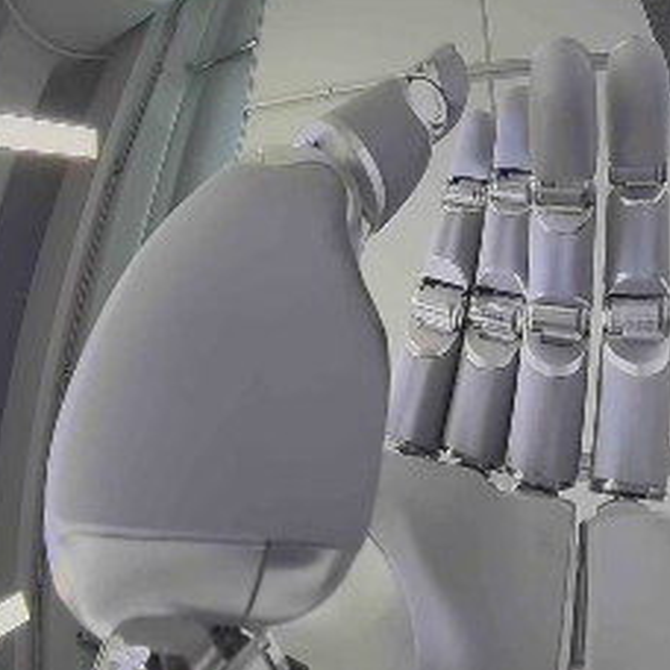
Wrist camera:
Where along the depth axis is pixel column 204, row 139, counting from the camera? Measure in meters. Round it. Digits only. 1.6
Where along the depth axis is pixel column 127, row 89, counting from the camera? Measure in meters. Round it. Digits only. 1.5
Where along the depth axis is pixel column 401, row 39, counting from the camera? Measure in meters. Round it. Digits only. 1.2
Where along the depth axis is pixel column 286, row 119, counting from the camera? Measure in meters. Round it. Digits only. 1.3
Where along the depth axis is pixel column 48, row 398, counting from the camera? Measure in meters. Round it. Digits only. 1.3
